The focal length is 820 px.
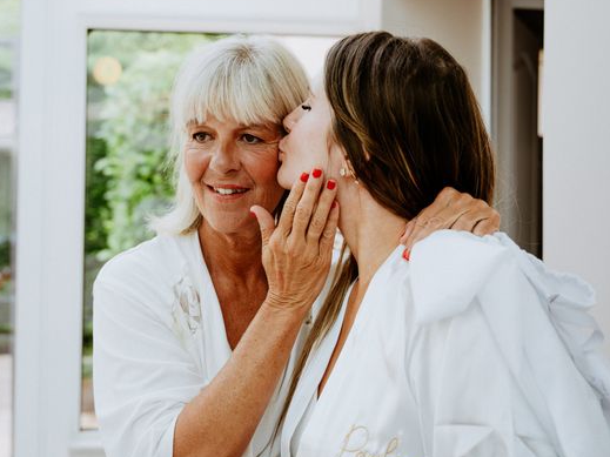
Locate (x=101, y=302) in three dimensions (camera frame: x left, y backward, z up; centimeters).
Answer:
(39, -159, -14)

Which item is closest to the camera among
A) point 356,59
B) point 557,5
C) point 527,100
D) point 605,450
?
point 605,450

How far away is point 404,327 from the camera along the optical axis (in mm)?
1170

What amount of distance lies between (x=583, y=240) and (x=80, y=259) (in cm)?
236

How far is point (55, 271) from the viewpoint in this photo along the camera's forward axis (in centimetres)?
347

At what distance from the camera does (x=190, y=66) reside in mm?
1719

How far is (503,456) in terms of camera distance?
103 cm

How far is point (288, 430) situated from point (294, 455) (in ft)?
0.14

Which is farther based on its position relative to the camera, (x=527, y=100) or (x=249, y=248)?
(x=527, y=100)

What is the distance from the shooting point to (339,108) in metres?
1.36

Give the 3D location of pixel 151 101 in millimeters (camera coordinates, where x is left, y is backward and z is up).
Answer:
(675, -3598, 557)

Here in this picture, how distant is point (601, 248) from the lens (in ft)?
5.17

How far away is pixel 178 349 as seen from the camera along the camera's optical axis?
157 centimetres

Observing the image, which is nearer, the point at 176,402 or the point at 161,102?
the point at 176,402

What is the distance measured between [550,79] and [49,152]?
92.0 inches

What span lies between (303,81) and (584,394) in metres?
0.96

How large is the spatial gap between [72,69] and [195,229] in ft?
6.28

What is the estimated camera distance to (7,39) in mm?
4282

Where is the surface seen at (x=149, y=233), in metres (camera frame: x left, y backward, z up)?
(0.68, -3.63, -0.02)

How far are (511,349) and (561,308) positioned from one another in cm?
13

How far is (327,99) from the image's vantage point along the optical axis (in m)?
1.40

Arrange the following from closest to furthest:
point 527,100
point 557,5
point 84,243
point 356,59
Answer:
point 356,59, point 557,5, point 527,100, point 84,243
